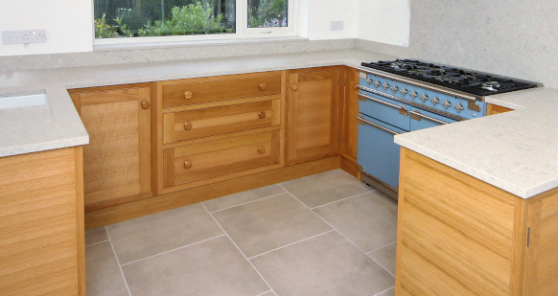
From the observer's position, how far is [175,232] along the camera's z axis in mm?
3160

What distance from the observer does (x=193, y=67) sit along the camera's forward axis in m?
3.49

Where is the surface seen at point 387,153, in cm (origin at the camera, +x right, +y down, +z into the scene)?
(72, 4, 356)

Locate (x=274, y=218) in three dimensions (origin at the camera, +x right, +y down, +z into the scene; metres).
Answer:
(-0.03, 0.44, 3.35)

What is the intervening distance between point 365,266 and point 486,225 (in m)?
1.23

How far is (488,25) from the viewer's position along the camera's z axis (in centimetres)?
335

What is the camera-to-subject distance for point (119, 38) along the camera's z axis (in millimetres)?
3667

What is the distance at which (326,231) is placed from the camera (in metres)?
3.19

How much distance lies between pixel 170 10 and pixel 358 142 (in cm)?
166

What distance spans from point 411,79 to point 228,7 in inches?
63.5

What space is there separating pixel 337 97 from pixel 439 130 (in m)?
2.02

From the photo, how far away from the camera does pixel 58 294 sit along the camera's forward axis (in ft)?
6.45

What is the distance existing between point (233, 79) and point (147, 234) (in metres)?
1.11

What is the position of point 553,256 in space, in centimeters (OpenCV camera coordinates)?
(85, 33, 167)

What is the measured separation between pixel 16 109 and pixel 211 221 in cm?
139

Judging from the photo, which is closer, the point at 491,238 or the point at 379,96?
the point at 491,238

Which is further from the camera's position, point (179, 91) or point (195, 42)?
point (195, 42)

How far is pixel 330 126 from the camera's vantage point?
4.09 metres

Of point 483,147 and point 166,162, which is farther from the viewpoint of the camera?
point 166,162

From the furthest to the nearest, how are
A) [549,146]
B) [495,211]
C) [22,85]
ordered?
[22,85] > [549,146] > [495,211]

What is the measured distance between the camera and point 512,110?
2.57 m

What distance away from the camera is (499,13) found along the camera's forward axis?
10.7ft

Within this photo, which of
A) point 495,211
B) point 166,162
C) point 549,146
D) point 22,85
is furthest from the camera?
point 166,162
